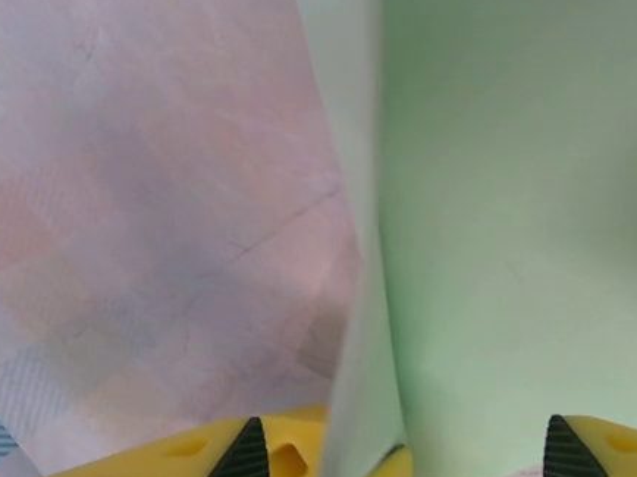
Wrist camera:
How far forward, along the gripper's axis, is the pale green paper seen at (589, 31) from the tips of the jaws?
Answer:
~3.8 cm
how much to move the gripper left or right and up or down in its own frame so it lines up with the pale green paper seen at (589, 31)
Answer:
3.2 cm right, then 5.9 cm up
